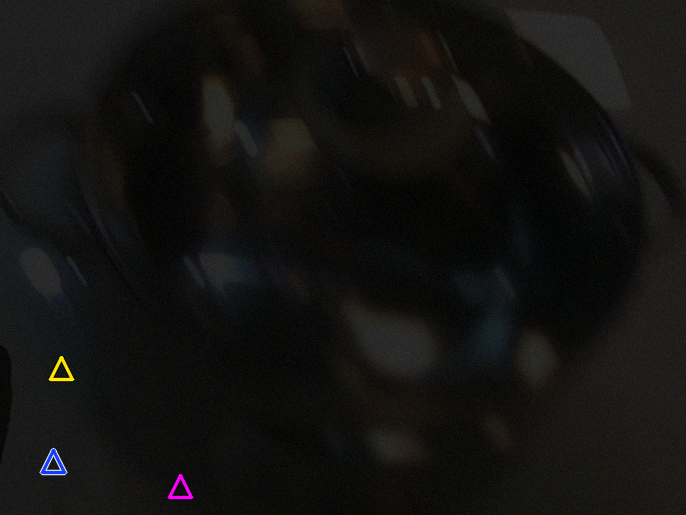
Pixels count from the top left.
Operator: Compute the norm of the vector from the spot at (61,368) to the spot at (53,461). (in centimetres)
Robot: about 4.7 cm
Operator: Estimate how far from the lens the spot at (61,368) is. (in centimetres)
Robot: about 40.8 cm
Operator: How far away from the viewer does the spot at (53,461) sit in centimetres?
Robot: about 38.4 cm
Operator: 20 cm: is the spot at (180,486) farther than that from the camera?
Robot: yes
